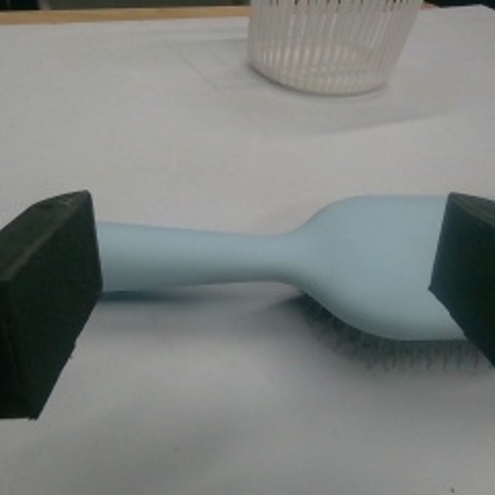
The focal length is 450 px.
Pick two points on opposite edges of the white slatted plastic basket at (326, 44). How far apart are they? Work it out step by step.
Actual span ≈ 12.1 cm
Edge pixels: (248, 47), (403, 47)
Apparent span = 403 − 248 = 155 px
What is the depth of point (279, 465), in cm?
13.7
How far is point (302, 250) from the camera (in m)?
0.165
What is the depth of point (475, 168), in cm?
29.8
